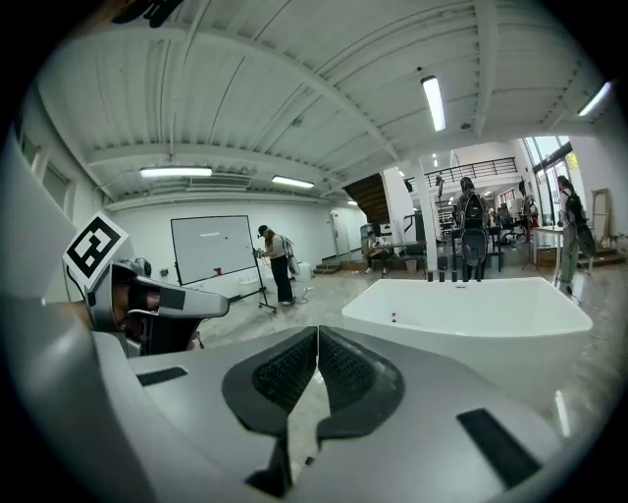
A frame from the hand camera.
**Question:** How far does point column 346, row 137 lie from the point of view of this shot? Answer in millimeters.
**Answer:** 2466 mm

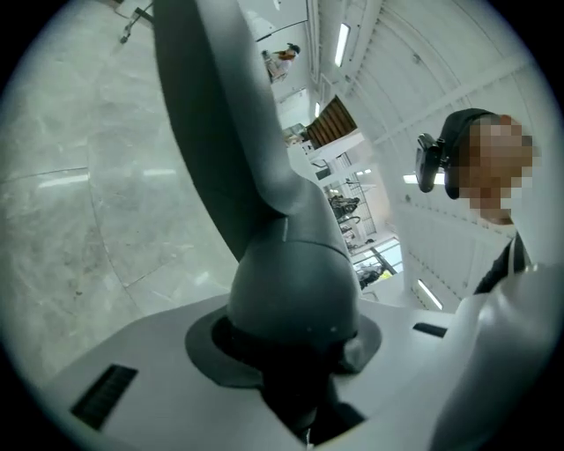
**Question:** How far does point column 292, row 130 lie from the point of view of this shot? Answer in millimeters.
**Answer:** 4283 mm

